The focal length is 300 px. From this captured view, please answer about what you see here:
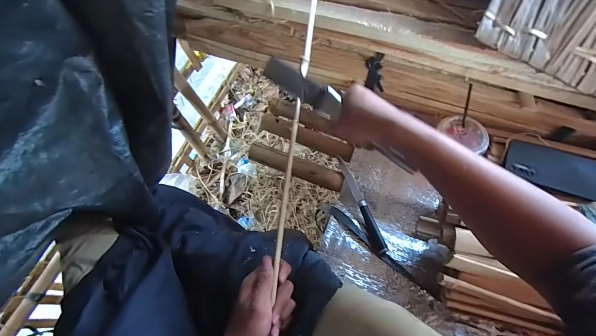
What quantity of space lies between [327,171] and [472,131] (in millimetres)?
292

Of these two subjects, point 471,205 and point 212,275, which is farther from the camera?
point 212,275

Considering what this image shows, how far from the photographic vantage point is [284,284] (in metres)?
0.41

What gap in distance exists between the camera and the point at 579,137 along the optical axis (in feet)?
1.95

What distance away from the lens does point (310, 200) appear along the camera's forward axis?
1168 mm

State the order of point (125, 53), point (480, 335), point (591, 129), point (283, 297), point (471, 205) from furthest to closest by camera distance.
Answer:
point (591, 129) > point (480, 335) > point (125, 53) > point (283, 297) > point (471, 205)

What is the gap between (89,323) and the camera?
16.20 inches

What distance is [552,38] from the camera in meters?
0.50

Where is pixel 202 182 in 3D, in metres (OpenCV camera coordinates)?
(-0.380, 0.059, 1.194)

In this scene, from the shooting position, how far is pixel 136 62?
45.2 centimetres

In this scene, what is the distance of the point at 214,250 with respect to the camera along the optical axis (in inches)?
20.76

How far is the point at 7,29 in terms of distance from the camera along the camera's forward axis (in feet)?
1.03

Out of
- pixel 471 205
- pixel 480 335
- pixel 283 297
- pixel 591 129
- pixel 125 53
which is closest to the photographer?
pixel 471 205

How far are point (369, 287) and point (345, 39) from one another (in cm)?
52.7

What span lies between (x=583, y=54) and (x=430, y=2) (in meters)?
0.28

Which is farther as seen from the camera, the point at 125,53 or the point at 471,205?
the point at 125,53

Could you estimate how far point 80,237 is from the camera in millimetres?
546

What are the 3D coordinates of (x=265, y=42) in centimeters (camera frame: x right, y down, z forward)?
(-7.6, -29.6, 70.6)

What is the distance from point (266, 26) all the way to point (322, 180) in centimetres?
37.5

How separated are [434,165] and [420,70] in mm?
369

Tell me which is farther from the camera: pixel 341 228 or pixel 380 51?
pixel 380 51

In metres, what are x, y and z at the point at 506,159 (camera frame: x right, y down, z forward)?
(0.394, -0.017, 0.571)

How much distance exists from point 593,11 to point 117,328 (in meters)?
0.86
